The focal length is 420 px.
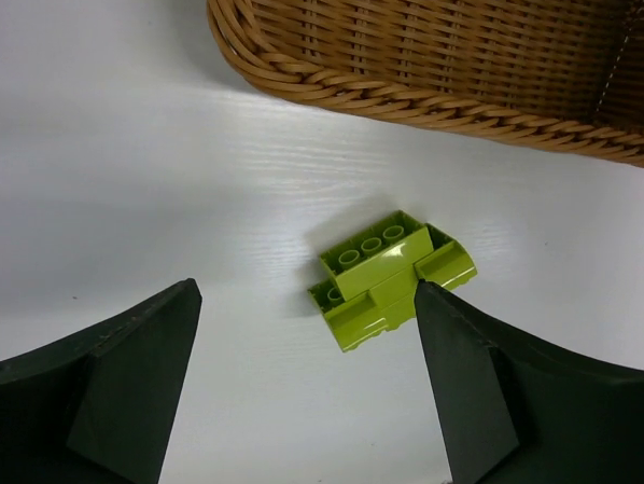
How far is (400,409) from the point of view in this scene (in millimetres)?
350

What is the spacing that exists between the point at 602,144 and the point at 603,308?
0.223 meters

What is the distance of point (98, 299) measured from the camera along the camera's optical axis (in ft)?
0.766

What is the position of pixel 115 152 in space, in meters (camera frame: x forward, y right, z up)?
(0.208, -0.102, 0.044)

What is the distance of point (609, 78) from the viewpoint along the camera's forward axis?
0.279 metres

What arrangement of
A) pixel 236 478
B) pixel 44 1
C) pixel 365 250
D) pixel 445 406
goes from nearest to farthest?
pixel 445 406
pixel 44 1
pixel 365 250
pixel 236 478

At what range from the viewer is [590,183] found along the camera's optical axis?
0.326 m

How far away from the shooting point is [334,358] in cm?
30.6

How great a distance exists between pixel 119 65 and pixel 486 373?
20.0 centimetres

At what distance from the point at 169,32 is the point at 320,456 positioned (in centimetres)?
31.6

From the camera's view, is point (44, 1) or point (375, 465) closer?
point (44, 1)

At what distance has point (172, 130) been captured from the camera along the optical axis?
0.213m

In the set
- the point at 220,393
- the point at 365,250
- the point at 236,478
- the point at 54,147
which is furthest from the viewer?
the point at 236,478

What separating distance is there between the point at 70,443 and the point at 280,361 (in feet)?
0.723

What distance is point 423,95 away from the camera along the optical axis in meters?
0.187

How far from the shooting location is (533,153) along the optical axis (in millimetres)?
296

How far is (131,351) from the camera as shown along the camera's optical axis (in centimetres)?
10.0

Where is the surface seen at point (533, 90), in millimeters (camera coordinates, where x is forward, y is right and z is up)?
(268, 137, 98)

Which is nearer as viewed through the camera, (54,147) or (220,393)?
(54,147)

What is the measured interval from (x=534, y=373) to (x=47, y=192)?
22.2 centimetres

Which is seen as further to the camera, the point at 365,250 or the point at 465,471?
the point at 365,250

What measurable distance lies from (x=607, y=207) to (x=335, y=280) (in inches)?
9.93

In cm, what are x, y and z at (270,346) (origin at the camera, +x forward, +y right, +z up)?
(28.4, -3.4, -7.0)
